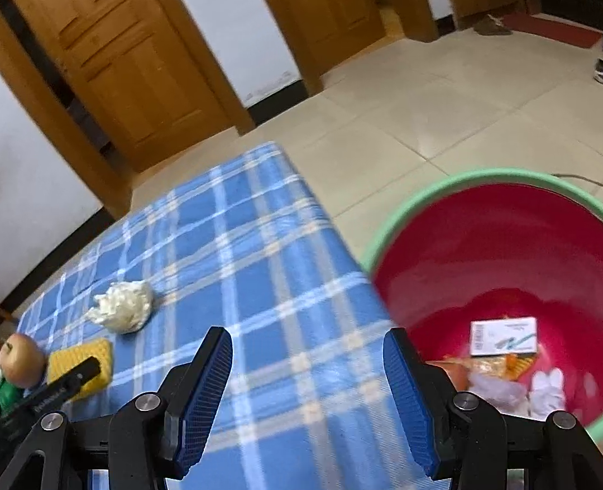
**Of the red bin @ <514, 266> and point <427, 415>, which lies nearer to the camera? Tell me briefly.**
It's point <427, 415>.

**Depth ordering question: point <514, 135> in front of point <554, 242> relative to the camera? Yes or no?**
no

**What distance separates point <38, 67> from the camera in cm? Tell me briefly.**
The camera is 152.5 centimetres from point <38, 67>.

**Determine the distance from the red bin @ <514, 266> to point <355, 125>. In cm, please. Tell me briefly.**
Estimated: 126.5 centimetres.

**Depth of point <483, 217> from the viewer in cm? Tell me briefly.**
29.5 centimetres.

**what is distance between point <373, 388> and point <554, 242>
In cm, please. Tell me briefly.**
I get 23.0 centimetres.

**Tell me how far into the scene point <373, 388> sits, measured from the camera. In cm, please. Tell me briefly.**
Looks like 18.9 centimetres.

